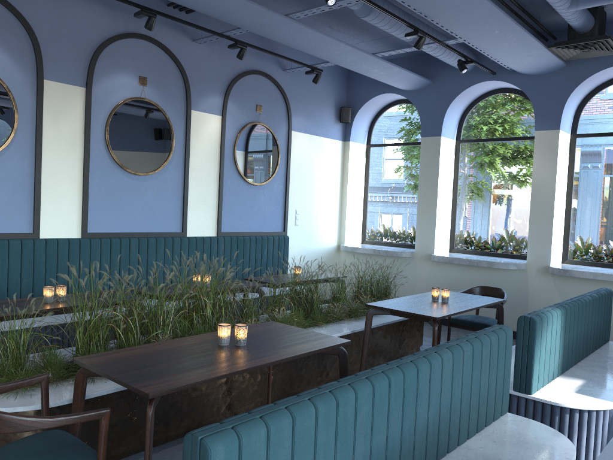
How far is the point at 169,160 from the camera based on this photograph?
6.21 m

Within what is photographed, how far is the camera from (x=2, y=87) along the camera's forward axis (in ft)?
15.8

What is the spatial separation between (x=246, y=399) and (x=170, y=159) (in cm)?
329

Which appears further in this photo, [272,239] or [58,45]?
[272,239]

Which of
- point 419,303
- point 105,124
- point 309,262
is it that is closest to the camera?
point 419,303

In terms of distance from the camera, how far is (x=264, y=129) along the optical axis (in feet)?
24.0

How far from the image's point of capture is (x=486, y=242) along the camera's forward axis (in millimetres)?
7646

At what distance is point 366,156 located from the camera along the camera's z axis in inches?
355

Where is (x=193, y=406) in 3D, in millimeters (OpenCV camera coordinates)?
(-765, 1189, 3581)

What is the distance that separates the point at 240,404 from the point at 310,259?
4.45m

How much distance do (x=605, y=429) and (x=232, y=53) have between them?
571 cm

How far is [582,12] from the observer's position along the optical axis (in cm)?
527

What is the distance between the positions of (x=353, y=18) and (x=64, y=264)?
4.34 meters

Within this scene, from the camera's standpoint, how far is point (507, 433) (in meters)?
2.77

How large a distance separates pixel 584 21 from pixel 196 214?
4.76 m

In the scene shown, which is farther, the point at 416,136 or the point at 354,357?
the point at 416,136

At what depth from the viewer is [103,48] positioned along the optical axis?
18.0 feet

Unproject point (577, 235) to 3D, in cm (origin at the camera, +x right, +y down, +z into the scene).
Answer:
(351, 7, 686)

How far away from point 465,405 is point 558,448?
1.71 ft

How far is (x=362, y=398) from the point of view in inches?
75.3

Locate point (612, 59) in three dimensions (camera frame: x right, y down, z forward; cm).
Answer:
(355, -198, 616)

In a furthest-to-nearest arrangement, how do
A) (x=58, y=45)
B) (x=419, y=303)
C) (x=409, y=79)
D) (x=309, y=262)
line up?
(x=309, y=262) > (x=409, y=79) > (x=58, y=45) > (x=419, y=303)

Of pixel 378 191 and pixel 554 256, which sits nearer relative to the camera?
pixel 554 256
